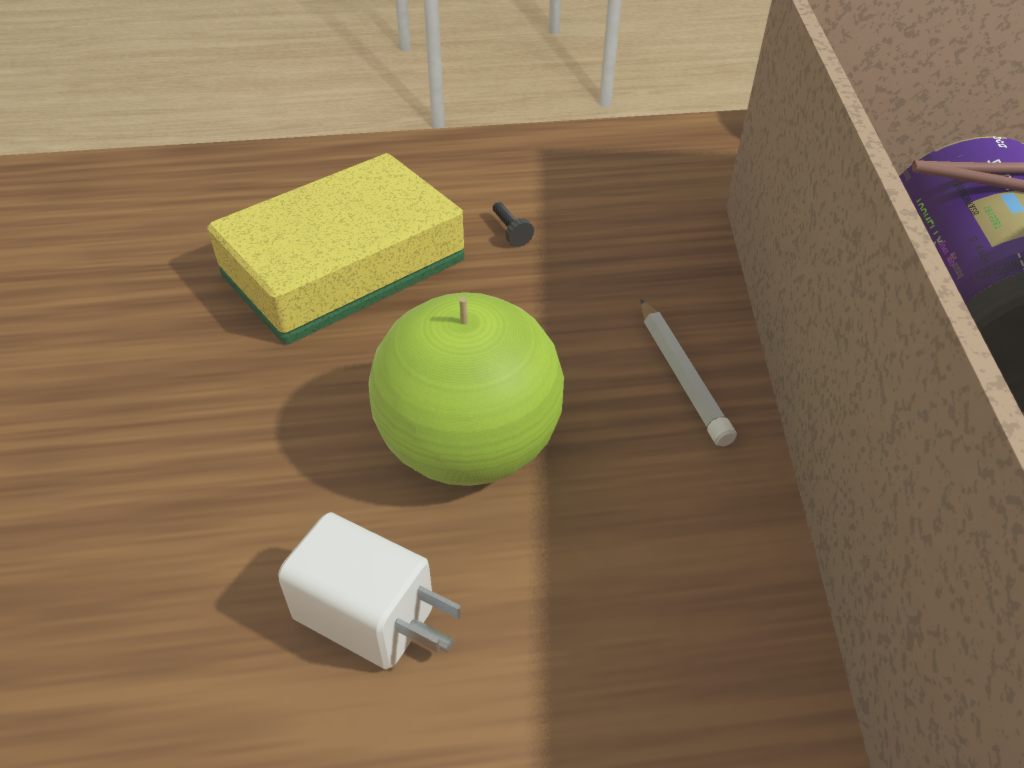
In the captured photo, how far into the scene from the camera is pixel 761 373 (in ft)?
1.21

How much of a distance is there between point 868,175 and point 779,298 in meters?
0.09

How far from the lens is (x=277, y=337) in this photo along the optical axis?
1.248 feet

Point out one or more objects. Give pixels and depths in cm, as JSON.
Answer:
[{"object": "bolt", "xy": [515, 229], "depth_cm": 42.0}, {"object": "pencil", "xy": [689, 378], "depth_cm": 35.5}]

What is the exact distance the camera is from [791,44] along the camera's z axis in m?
0.35

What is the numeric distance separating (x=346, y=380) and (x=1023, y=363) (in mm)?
267

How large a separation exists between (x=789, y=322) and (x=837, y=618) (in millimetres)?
118

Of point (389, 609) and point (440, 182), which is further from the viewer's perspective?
point (440, 182)

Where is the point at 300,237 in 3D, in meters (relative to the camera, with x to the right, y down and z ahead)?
(-0.095, -0.066, 0.383)

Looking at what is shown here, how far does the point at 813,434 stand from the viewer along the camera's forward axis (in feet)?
1.02

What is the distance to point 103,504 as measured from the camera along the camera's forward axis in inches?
12.57

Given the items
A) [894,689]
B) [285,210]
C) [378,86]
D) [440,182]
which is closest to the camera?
[894,689]

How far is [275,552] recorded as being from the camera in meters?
0.31

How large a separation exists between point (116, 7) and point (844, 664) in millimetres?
2516

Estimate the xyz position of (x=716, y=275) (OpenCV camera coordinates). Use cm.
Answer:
(9.9, -5.3, 41.5)

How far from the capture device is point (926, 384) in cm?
22.6

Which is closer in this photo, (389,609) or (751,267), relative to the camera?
(389,609)

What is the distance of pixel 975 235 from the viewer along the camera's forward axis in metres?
0.33
